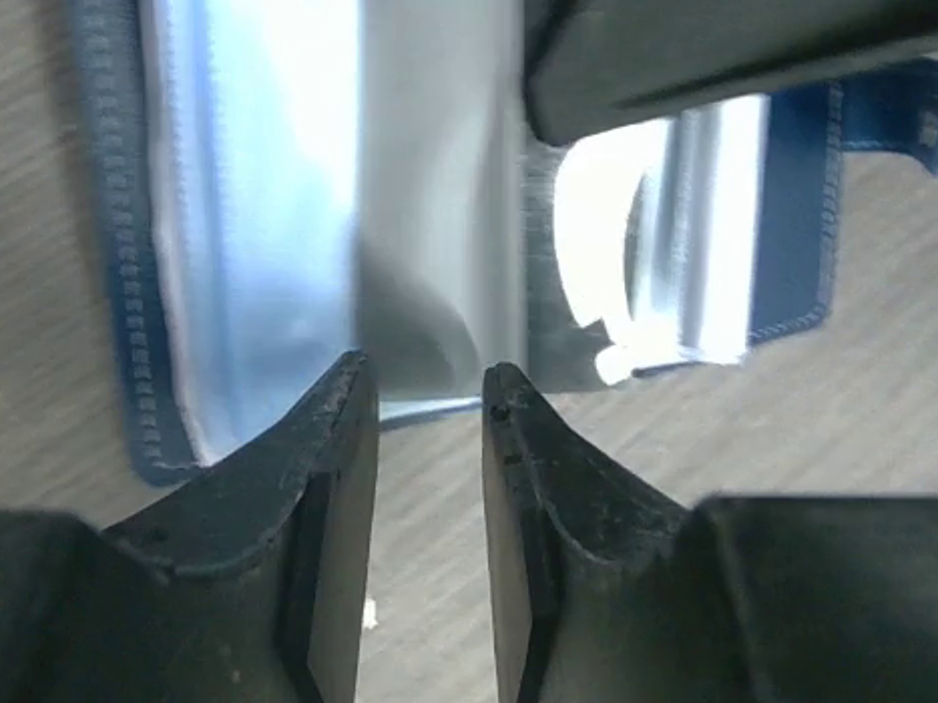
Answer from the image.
Question: Would lifting the navy card holder @ [107, 183] straight up in the picture leave it on the left side of the image?
Answer: yes

Question: Is the navy card holder @ [107, 183] closer to the image's left edge than to its right edge?
Answer: yes

